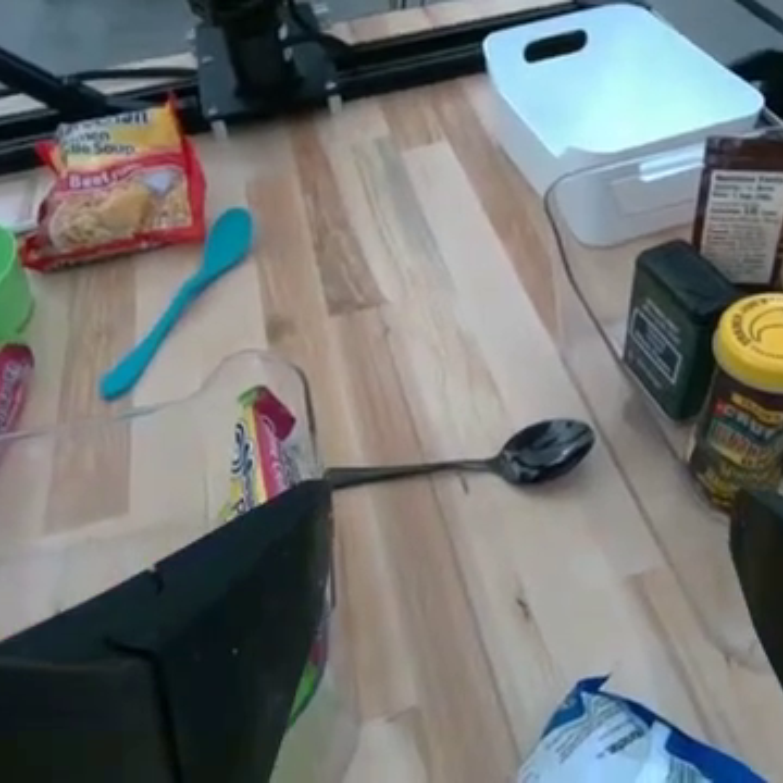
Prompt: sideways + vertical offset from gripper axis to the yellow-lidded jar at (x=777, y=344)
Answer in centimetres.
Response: Right 11.3 centimetres, then down 2.6 centimetres.

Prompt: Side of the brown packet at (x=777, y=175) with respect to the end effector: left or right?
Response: Right.

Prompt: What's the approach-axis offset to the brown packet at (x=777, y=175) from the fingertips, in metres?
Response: 0.284 metres.

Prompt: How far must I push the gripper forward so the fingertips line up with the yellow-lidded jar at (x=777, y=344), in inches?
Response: 7.0 inches.

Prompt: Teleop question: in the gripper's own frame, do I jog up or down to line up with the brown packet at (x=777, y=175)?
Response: Up.

